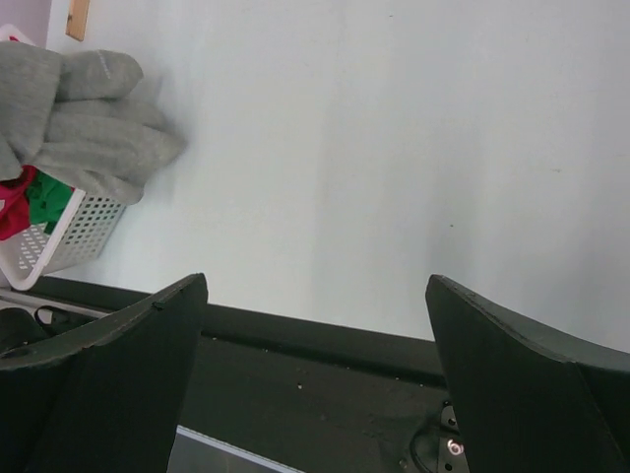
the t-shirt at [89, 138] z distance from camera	46.7 cm.
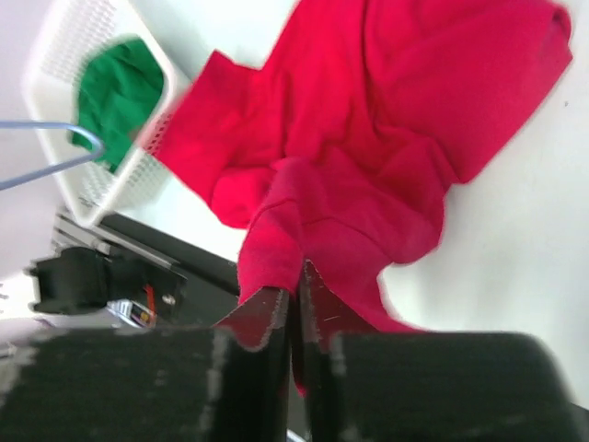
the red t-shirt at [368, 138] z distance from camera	35.9 cm.
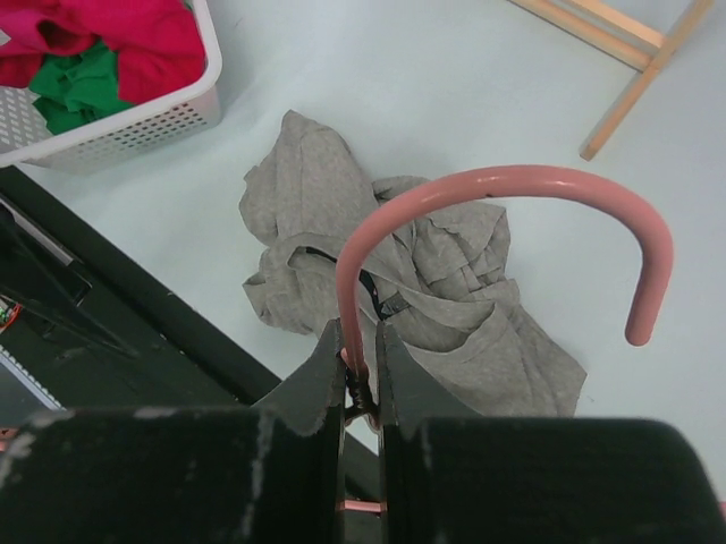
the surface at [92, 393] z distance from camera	45.9 cm.
